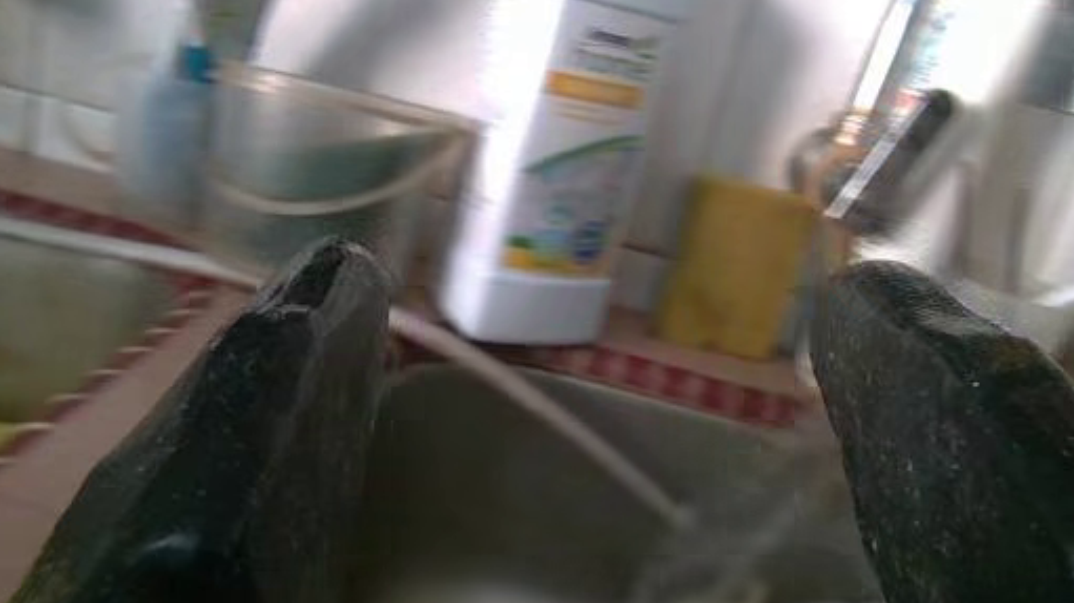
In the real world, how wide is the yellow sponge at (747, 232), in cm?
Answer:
About 6.4 centimetres.
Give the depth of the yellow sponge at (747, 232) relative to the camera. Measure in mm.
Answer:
About 440 millimetres.
